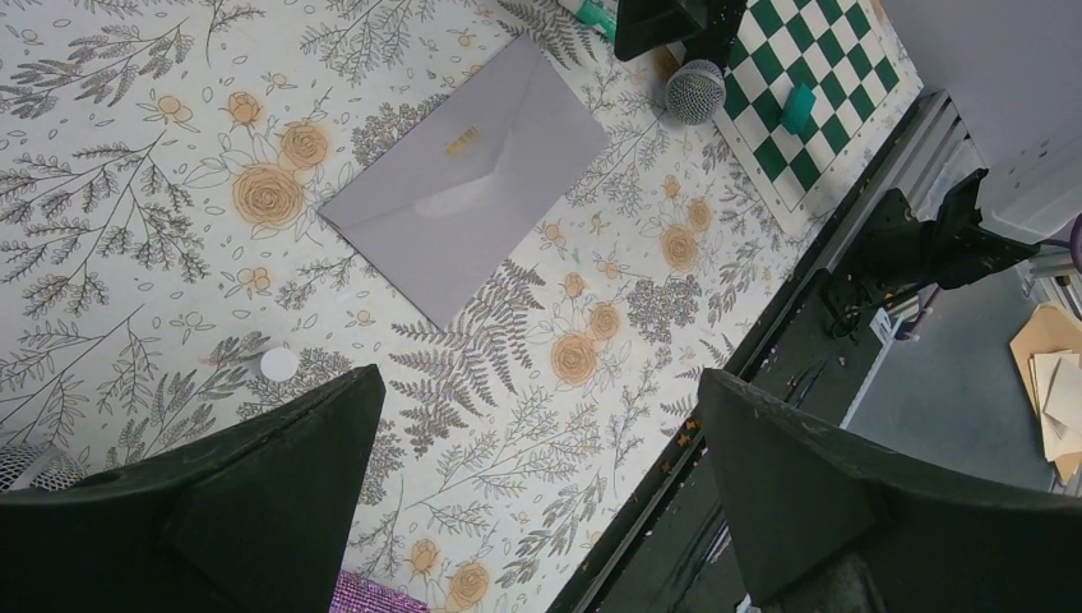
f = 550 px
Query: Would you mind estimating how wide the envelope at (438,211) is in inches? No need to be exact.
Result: 4 inches
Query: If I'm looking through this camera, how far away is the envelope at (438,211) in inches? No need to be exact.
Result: 15 inches
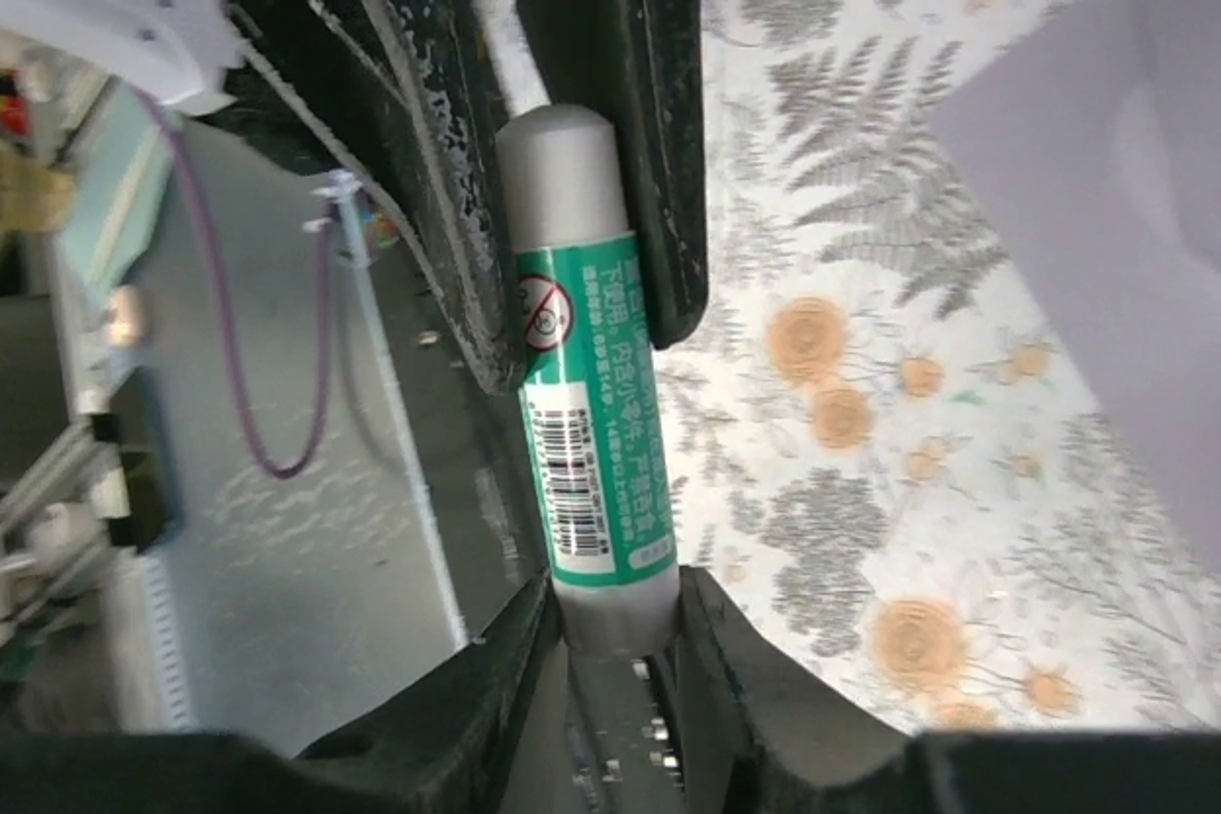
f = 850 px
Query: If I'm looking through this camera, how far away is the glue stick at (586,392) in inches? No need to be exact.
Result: 4 inches
